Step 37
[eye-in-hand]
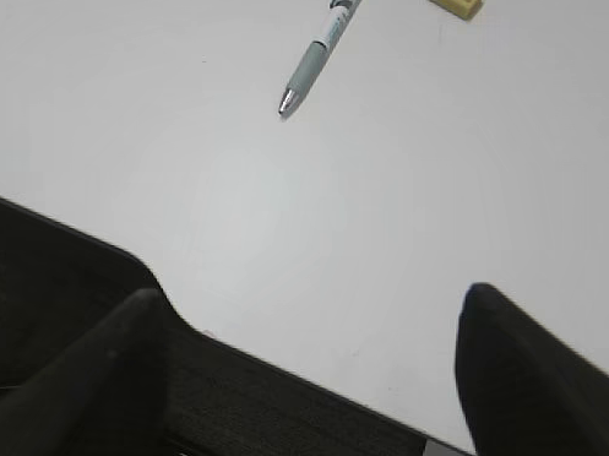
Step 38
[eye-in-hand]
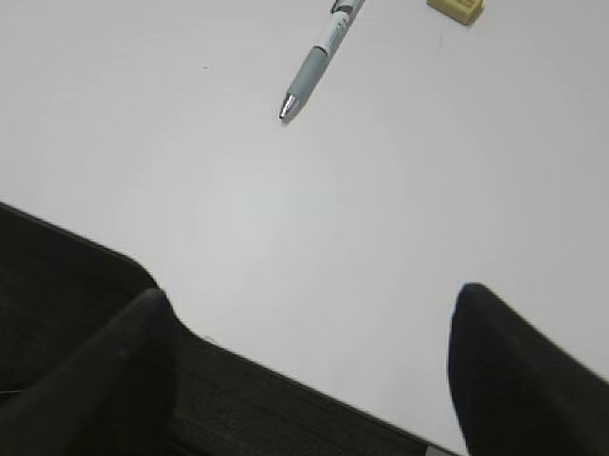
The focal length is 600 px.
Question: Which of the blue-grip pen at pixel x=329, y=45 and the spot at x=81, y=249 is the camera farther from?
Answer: spot at x=81, y=249

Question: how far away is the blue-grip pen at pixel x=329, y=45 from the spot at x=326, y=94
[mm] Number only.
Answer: 33

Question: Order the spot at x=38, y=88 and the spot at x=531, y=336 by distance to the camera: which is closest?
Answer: spot at x=531, y=336

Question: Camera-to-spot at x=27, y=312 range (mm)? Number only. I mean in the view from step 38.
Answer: 1005

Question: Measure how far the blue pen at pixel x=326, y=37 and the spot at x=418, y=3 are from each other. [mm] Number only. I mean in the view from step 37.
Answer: 72

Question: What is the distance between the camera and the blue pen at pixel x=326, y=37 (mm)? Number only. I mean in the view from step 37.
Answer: 379

